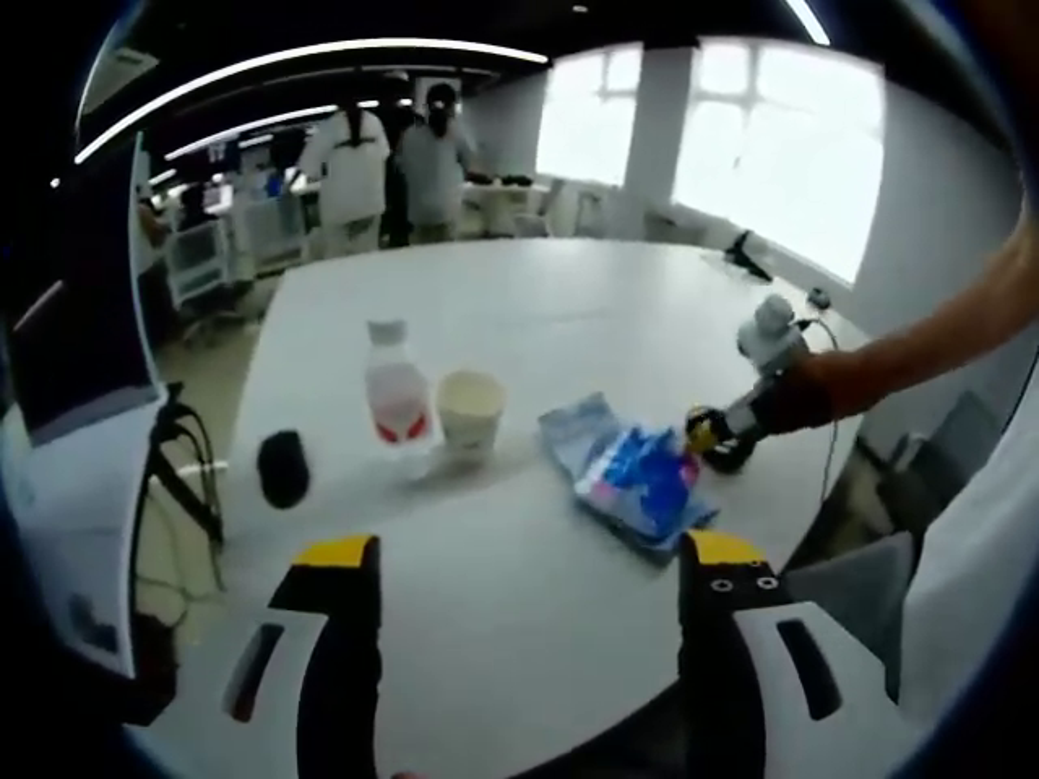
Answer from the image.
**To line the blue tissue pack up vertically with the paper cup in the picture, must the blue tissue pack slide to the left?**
yes

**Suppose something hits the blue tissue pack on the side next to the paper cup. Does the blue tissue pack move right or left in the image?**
right

